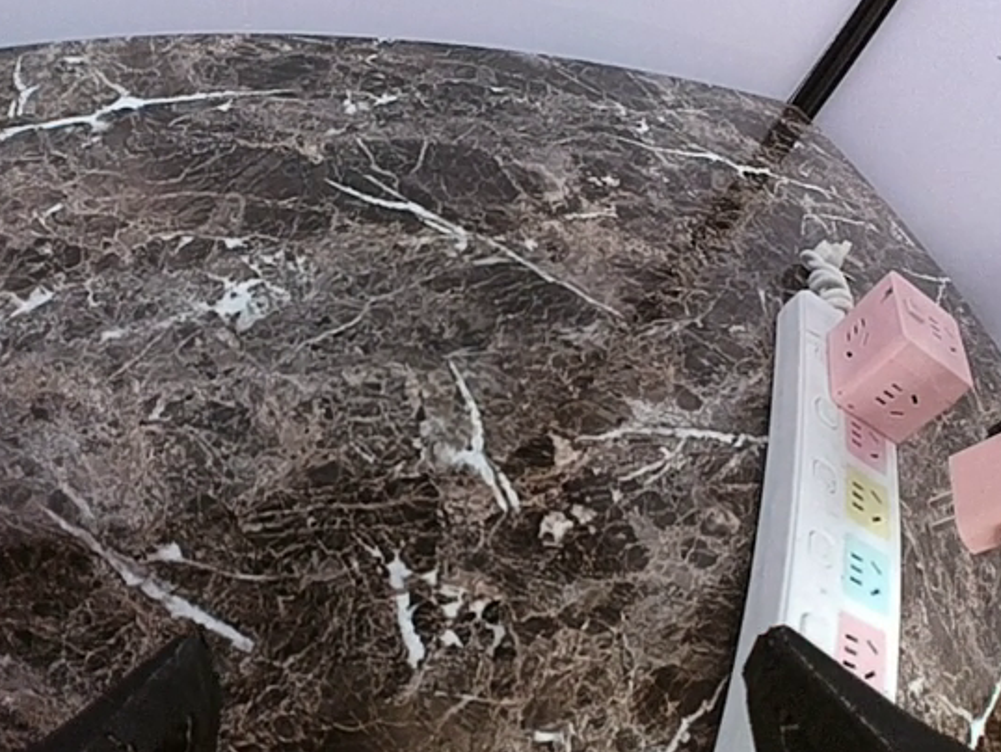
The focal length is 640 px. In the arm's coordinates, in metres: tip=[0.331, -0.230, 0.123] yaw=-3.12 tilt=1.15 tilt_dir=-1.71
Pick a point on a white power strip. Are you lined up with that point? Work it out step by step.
White power strip: pixel (825, 550)
Spot straight below the gripper: (368, 732)
Error right in the picture ≈ 0.186 m
Error up in the picture ≈ 0.067 m
Picture right, in the arm's axes = (cos(yaw), sin(yaw)) = (cos(-3.12), sin(-3.12)) = (-1.000, -0.022)
Picture up, in the arm's axes = (-sin(yaw), cos(yaw)) = (0.022, -1.000)
Move = error right × picture right + error up × picture up = 0.186 × (-1.000, -0.022) + 0.067 × (0.022, -1.000) = (-0.185, -0.071) m
New position = tip + move = (0.331, -0.230) + (-0.185, -0.071) = (0.146, -0.301) m
Length of the move = √((-0.185)² + (-0.071)²) = 0.198 m
Lined up (within 0.02 m)? 0.198 ≥ 0.02, so no
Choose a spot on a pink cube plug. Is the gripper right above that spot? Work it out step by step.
Pink cube plug: pixel (899, 373)
Spot straight below the gripper: (368, 732)
Error right in the picture ≈ 0.238 m
Error up in the picture ≈ 0.147 m
Picture right, in the arm's axes = (cos(yaw), sin(yaw)) = (cos(-3.12), sin(-3.12)) = (-1.000, -0.022)
Picture up, in the arm's axes = (-sin(yaw), cos(yaw)) = (0.022, -1.000)
Move = error right × picture right + error up × picture up = 0.238 × (-1.000, -0.022) + 0.147 × (0.022, -1.000) = (-0.235, -0.152) m
New position = tip + move = (0.331, -0.230) + (-0.235, -0.152) = (0.096, -0.382) m
Length of the move = √((-0.235)² + (-0.152)²) = 0.280 m
Lined up (within 0.02 m)? 0.280 ≥ 0.02, so no
